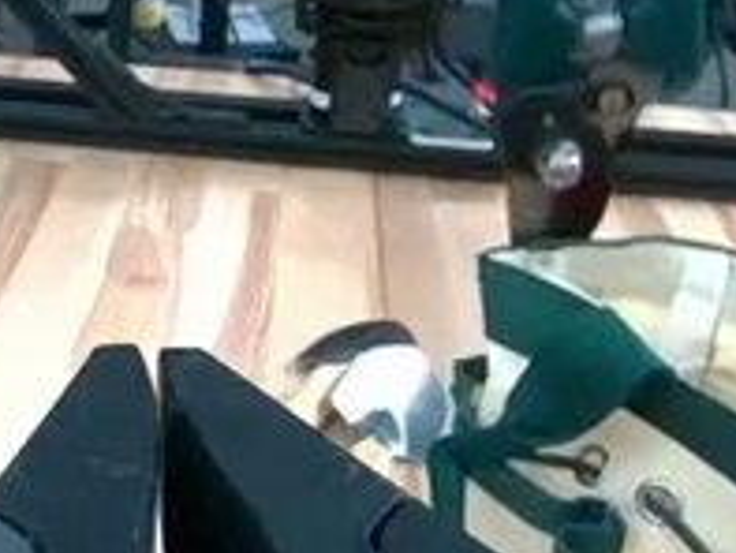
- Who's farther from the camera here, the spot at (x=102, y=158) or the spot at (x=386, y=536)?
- The spot at (x=102, y=158).
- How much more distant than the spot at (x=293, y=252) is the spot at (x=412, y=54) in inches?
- 4 inches.
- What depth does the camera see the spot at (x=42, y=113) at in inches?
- 30 inches.
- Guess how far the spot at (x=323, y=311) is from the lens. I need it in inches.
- 24 inches.
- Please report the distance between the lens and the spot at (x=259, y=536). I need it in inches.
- 3 inches.
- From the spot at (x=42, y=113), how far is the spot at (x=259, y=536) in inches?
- 29 inches.
